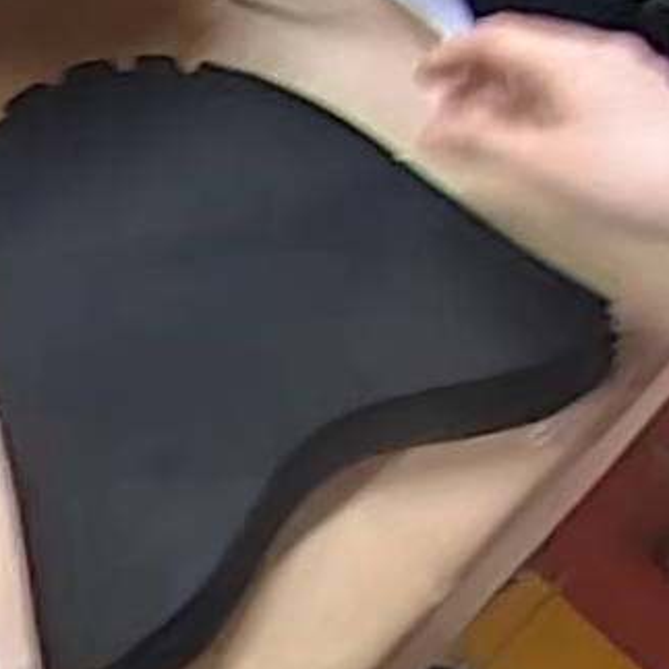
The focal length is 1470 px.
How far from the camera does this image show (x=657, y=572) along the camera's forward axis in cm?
144.2

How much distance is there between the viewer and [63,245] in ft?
1.942

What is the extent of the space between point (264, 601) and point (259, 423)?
0.067 m

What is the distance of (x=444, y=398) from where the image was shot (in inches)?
22.98

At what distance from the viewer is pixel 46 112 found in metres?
0.602

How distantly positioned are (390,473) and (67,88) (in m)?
0.207

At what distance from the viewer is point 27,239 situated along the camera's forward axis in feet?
1.931

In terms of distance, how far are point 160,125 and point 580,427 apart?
0.214 metres

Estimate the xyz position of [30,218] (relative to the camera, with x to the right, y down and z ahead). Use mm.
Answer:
(-124, -47, 591)

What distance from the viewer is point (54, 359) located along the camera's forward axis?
0.579 metres

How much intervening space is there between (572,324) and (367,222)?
3.67 inches

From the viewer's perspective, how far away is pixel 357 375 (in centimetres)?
58.1

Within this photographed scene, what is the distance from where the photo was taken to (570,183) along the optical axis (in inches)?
22.18

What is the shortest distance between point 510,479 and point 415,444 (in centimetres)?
4.0

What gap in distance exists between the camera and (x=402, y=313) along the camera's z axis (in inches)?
23.51

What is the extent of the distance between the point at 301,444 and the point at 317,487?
0.021m

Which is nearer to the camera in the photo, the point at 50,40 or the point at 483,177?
the point at 483,177

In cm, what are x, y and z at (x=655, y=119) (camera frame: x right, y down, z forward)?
(11.9, -8.0, 55.0)

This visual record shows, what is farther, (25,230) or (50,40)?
(50,40)

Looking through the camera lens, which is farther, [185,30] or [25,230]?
[185,30]

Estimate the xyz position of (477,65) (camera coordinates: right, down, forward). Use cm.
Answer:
(5.8, -10.9, 59.6)
